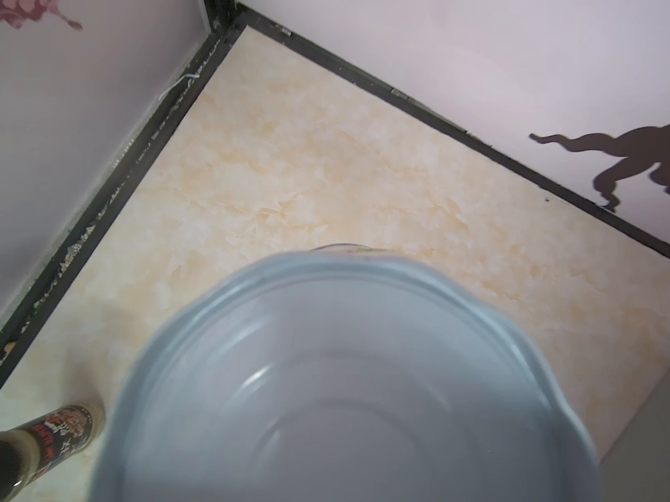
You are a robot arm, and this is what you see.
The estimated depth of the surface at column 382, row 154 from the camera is 36.0 cm.
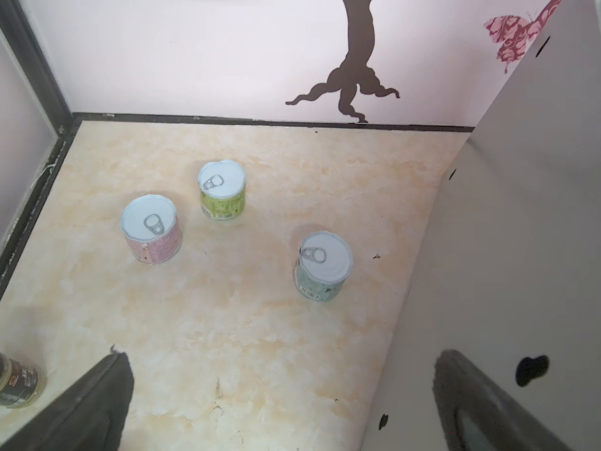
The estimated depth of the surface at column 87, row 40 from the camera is 51.3 cm.
